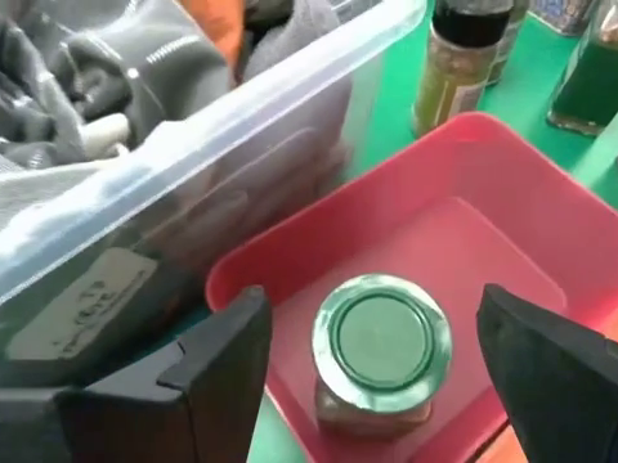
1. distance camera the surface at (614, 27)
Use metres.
0.245 m
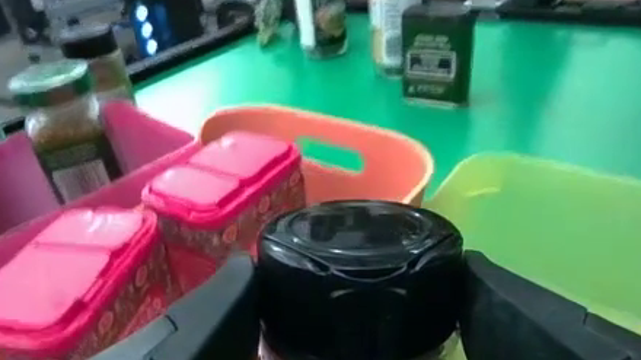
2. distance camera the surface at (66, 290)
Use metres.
0.151 m
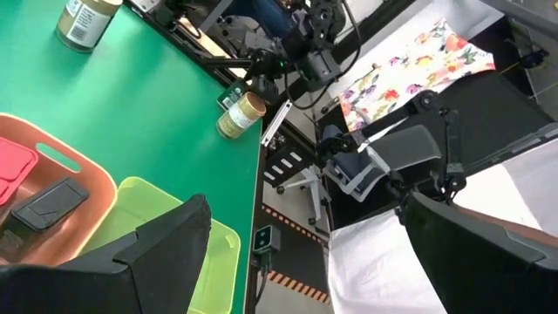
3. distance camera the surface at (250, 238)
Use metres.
0.544 m
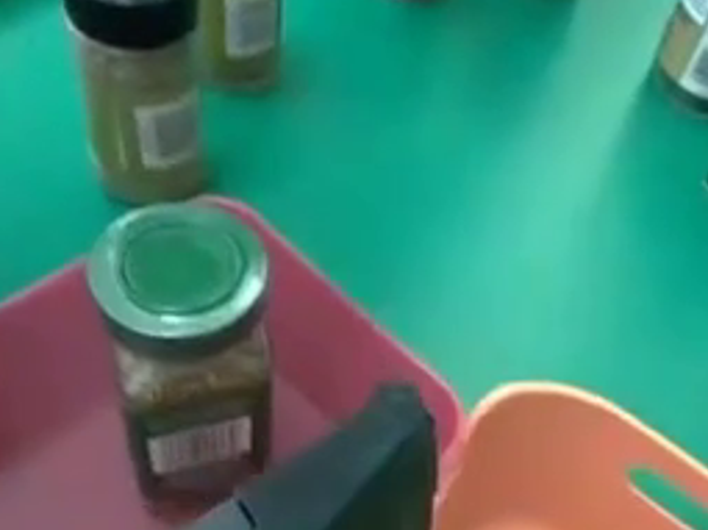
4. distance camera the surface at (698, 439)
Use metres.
0.357 m
